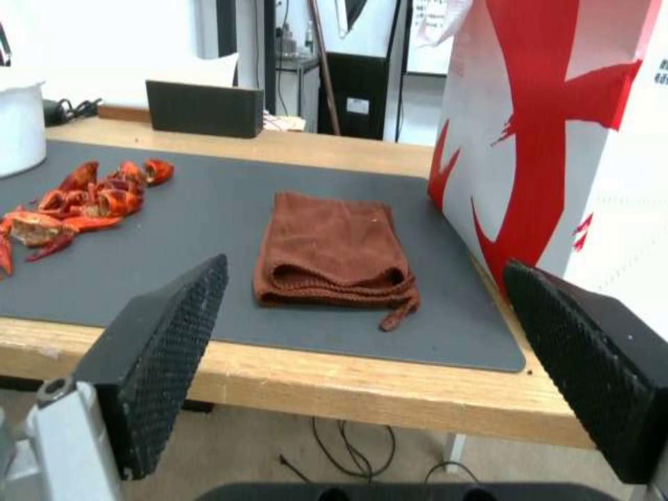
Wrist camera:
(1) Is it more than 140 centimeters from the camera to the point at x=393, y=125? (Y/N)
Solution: Y
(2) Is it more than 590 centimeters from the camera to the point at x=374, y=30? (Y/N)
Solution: N
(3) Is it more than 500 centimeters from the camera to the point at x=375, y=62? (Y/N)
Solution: N
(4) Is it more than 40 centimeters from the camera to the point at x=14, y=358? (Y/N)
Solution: N
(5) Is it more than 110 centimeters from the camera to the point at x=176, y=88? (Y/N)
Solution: N
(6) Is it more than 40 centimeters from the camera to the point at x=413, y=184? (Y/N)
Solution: Y
